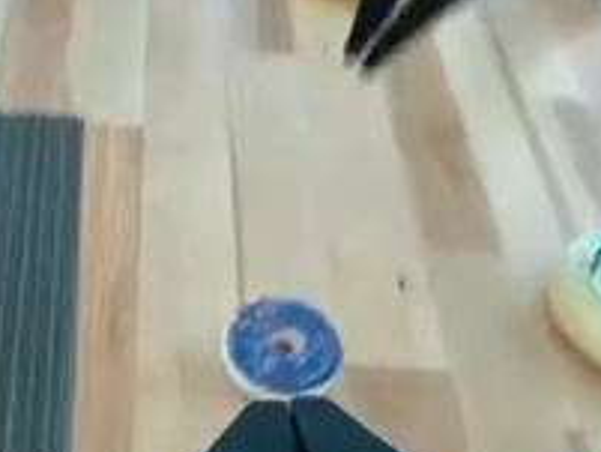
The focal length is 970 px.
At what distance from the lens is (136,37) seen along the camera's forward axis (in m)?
0.56

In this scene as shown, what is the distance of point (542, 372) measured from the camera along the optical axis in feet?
1.42

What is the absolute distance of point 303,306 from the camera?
16.08 inches

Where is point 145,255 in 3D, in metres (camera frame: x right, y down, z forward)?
(-0.071, 0.014, 0.432)

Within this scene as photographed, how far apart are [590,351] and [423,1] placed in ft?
0.60

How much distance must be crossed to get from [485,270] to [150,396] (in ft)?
0.60

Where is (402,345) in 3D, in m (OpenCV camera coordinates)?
(0.043, 0.053, 0.426)

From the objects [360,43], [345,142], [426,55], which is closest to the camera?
[360,43]

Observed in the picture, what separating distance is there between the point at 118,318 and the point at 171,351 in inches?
1.10

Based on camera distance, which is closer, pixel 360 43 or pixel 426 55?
pixel 360 43

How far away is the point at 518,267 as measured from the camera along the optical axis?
48.0 centimetres

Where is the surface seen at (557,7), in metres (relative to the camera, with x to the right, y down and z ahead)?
(0.172, -0.147, 0.687)

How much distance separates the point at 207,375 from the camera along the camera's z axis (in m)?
0.39

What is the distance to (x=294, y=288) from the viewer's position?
43.6 cm

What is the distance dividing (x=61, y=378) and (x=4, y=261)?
68 millimetres

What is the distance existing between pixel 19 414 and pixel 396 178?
0.24m

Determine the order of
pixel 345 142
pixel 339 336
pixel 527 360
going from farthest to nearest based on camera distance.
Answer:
1. pixel 345 142
2. pixel 527 360
3. pixel 339 336

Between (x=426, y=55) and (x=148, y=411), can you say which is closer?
(x=148, y=411)

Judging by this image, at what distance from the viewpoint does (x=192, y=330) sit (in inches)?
15.95

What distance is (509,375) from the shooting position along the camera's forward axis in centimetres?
42.6

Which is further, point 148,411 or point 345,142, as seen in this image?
point 345,142

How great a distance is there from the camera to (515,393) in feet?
1.38

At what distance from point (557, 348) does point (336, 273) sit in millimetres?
104
